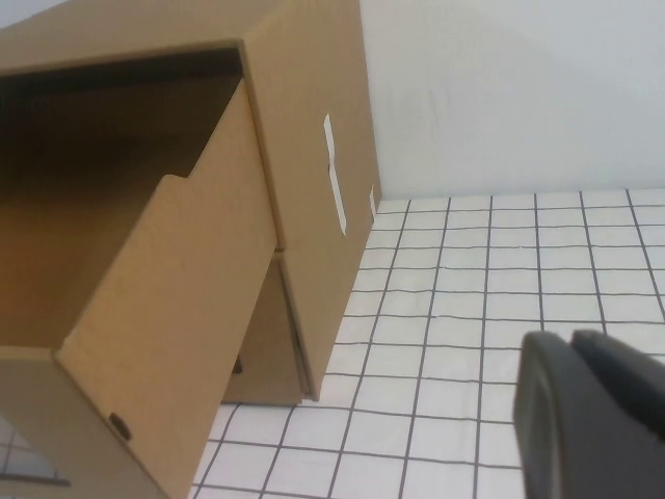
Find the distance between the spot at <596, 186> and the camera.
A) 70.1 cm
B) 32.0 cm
A
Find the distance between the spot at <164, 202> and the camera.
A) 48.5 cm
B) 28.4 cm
B
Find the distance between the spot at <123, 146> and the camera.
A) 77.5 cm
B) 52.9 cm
B
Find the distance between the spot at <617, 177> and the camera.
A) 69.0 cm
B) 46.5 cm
A
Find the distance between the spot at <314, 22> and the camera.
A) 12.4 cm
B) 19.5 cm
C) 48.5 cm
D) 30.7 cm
C
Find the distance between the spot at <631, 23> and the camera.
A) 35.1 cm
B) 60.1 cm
B
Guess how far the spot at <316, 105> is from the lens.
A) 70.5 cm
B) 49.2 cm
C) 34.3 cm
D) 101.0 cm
B
